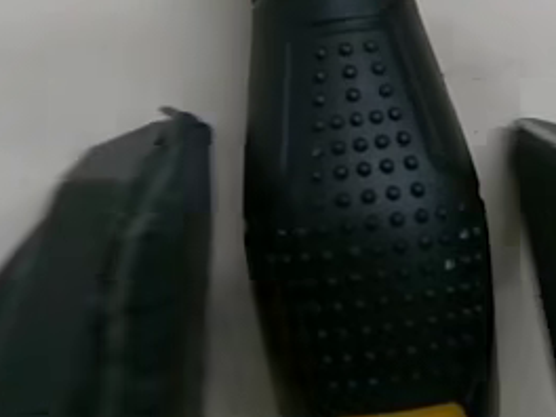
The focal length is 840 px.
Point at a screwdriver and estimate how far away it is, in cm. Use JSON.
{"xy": [363, 205], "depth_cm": 8.9}
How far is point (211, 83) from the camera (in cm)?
10.1
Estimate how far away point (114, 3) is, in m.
0.104
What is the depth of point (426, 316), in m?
0.086
